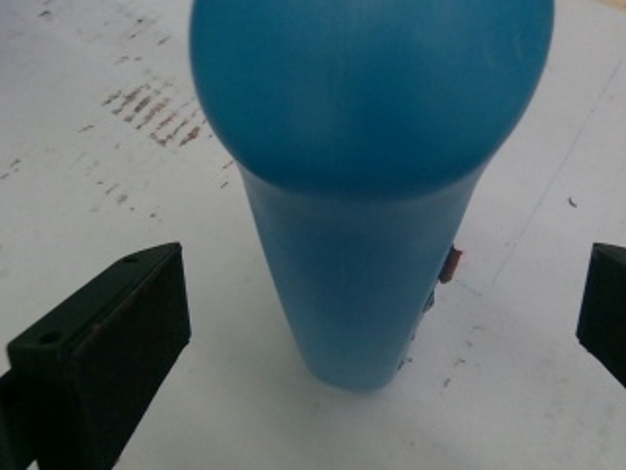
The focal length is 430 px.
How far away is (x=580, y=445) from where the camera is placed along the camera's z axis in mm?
166

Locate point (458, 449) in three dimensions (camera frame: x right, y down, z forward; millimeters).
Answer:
(60, 88, 170)

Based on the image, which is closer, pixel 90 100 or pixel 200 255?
pixel 200 255

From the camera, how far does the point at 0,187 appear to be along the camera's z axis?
0.839 feet

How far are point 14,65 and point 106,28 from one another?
6.6cm

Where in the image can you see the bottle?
[368,187]

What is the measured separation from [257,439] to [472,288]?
0.390 feet

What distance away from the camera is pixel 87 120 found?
0.276 m

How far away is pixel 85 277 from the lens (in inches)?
8.79

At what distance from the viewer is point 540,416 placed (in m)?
0.172

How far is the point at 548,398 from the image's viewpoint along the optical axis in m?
0.175

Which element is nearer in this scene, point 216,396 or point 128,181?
point 216,396

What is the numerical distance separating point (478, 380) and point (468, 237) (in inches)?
2.79

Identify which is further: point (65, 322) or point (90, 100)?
point (90, 100)

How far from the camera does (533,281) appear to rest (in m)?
0.200

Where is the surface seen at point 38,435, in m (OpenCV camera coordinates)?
(-0.040, 0.029, 0.065)

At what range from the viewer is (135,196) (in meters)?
0.244

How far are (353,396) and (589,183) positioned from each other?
0.564 ft
